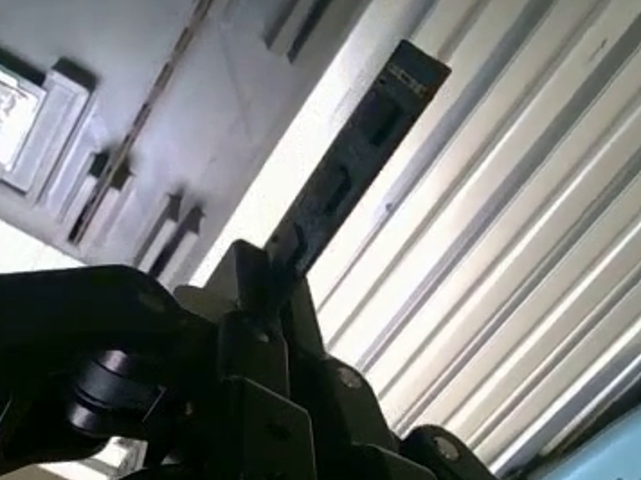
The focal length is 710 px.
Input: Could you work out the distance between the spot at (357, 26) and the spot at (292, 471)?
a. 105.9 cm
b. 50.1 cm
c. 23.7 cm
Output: c
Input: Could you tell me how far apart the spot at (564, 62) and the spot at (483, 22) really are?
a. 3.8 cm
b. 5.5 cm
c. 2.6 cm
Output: a
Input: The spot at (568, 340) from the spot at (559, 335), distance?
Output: 0.6 cm
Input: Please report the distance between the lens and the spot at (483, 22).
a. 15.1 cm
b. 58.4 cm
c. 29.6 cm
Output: c
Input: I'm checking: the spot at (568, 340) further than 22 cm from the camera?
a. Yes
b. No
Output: a
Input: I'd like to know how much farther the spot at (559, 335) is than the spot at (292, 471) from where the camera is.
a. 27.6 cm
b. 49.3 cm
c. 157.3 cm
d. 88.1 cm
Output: a
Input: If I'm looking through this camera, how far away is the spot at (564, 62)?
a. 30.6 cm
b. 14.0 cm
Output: a
